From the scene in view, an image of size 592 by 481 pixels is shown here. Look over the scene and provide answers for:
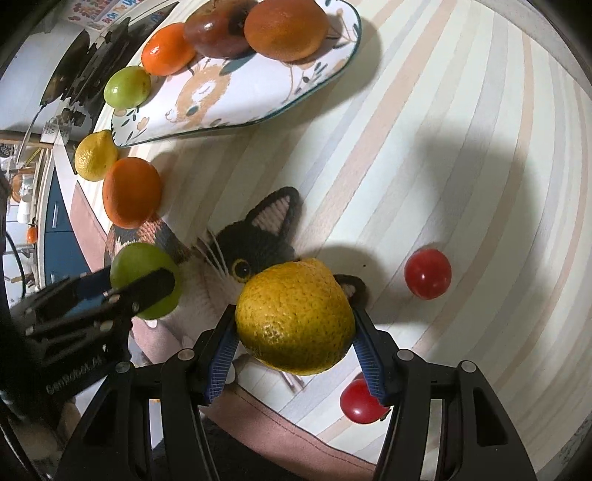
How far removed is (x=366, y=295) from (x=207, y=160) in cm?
14.8

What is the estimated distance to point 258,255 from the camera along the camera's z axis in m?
0.148

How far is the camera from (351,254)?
0.421ft

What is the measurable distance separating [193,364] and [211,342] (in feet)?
0.046

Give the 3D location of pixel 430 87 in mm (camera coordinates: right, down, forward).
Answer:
(91, -109, 103)

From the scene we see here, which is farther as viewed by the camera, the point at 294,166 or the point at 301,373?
the point at 294,166

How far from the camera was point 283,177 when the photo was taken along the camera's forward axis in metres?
0.139

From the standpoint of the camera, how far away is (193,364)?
71 mm

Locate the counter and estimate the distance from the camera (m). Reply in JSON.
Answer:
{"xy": [463, 147], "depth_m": 0.101}

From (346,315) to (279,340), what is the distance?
0.098 ft

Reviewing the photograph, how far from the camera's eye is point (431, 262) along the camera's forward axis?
0.321ft

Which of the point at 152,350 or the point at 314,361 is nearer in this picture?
the point at 314,361

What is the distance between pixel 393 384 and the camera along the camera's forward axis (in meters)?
0.062

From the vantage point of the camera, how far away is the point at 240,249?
0.497 ft

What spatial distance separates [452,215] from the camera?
108 mm

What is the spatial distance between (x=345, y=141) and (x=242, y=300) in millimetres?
107

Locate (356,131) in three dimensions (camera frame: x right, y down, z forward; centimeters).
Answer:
(3.8, -7.3, 12.2)

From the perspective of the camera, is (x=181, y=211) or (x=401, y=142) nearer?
(x=401, y=142)

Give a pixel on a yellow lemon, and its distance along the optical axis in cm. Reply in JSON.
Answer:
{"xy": [293, 319], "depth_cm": 8.4}
